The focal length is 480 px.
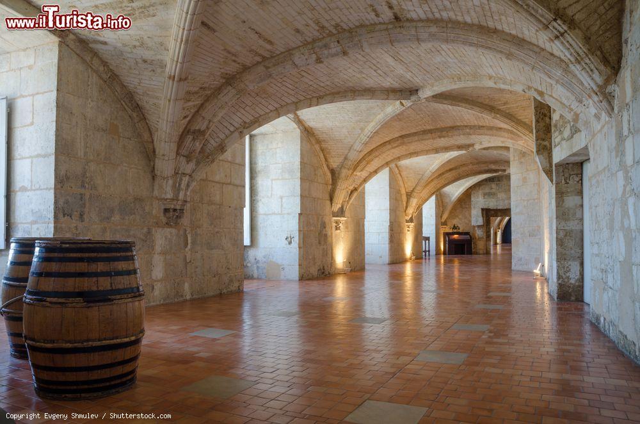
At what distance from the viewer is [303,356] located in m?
4.15

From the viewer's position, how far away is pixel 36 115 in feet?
20.0

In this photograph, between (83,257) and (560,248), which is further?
(560,248)

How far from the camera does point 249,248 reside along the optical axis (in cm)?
1225

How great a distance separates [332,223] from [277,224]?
217 cm

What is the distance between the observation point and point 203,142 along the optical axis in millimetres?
7746

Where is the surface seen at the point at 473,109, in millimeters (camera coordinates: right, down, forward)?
(3202, -2124, 9977)

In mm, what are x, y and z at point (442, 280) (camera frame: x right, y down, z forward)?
(2829, 1588, 11070)

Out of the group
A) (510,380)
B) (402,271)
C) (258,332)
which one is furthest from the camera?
(402,271)

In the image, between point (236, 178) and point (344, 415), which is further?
point (236, 178)

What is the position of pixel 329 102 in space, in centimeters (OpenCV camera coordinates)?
(18, -200, 873)

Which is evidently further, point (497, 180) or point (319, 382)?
point (497, 180)

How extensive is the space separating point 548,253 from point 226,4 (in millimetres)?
7861

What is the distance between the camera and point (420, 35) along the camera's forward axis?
19.7 ft

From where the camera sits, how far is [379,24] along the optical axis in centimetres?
620

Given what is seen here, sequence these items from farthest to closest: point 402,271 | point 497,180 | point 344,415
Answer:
1. point 497,180
2. point 402,271
3. point 344,415

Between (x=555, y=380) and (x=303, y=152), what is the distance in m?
9.02

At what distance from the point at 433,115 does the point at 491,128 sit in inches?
72.5

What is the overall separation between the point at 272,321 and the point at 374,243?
41.8 ft

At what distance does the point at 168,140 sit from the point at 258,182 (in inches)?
198

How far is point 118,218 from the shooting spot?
6785 millimetres

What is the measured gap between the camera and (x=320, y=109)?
10.6 metres

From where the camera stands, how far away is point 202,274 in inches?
333
